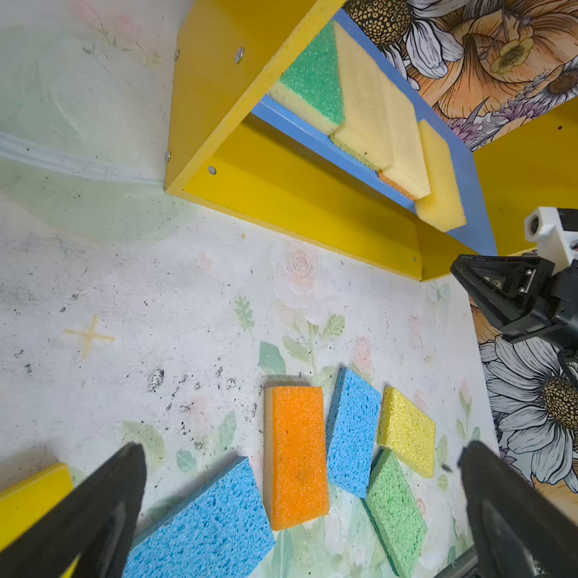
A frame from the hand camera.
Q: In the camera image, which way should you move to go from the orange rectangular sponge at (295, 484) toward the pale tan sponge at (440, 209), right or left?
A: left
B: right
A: B
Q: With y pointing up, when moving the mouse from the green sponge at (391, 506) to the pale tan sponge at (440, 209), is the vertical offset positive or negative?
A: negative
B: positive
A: B
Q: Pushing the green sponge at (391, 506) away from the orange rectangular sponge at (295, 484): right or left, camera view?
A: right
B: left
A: A
